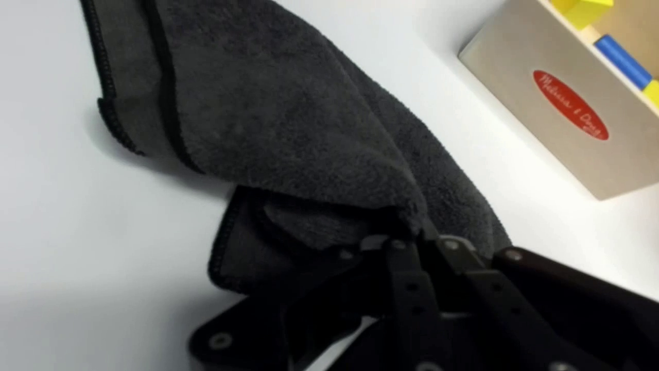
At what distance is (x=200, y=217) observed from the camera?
0.18 metres

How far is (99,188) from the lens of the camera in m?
0.17

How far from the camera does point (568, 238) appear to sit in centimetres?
23.4

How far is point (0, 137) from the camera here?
164mm

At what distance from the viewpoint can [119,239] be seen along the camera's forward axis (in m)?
0.17

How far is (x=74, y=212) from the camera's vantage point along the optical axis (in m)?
0.16

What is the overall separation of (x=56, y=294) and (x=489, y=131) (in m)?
0.24

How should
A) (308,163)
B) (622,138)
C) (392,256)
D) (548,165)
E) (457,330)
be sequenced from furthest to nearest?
(548,165), (622,138), (308,163), (392,256), (457,330)

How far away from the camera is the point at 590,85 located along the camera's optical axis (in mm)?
208

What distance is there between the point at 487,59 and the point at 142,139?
0.679ft

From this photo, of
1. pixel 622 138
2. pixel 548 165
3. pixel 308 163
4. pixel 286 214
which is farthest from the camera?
pixel 548 165

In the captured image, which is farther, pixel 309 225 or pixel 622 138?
pixel 622 138

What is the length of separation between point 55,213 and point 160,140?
0.05 meters

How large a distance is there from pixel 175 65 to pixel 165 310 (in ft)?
0.35

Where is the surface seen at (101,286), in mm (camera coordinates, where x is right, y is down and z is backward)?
(-96, 42, -158)

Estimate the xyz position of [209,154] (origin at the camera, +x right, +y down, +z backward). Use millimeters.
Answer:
(-50, -13, -154)

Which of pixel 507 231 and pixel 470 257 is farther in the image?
pixel 507 231

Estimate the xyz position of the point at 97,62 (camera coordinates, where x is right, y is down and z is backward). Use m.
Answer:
(-0.112, -0.060, -0.181)

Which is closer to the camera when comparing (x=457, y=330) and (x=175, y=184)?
(x=457, y=330)

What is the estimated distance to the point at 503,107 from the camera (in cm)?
25.3

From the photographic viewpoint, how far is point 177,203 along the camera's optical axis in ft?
0.58

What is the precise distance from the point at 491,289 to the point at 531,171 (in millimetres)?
173

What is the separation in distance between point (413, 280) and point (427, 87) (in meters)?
0.17
